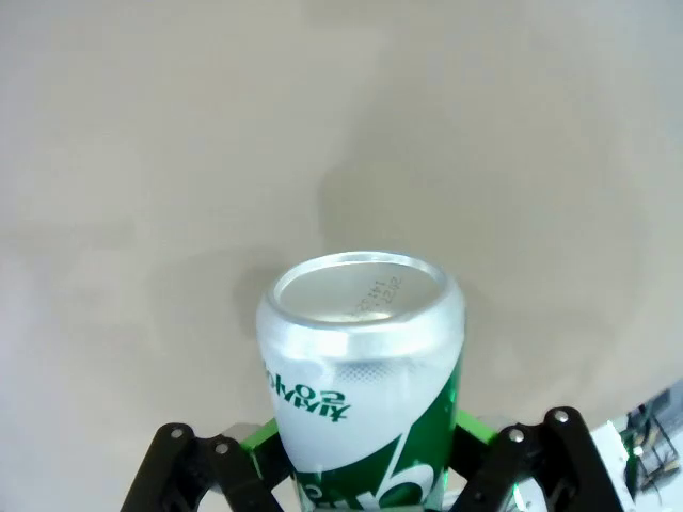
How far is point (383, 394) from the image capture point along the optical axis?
83 millimetres

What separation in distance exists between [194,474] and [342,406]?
0.051 meters

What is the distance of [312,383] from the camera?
0.280 ft

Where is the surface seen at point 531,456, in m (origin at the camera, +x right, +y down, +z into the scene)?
(0.056, 0.053, 0.090)

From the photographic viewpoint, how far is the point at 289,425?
95mm

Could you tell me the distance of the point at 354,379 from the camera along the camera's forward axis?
3.24 inches

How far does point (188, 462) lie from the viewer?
0.314 ft

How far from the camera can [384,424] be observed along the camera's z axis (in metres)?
0.085

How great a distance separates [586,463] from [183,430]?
0.373ft

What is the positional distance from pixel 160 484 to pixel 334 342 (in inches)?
2.42

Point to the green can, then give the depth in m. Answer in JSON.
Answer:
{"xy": [363, 417], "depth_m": 0.084}

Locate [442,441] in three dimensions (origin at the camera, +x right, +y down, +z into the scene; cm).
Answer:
(3.0, 4.8, 9.6)

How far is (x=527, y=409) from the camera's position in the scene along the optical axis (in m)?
0.242

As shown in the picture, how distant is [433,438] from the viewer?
0.093 meters
